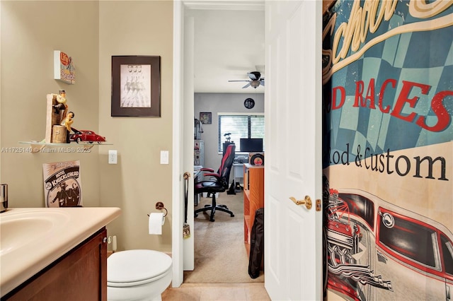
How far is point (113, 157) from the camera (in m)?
1.906
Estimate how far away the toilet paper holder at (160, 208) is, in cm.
192.3
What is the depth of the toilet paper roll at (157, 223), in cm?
179.1
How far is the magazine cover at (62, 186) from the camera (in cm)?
149.5
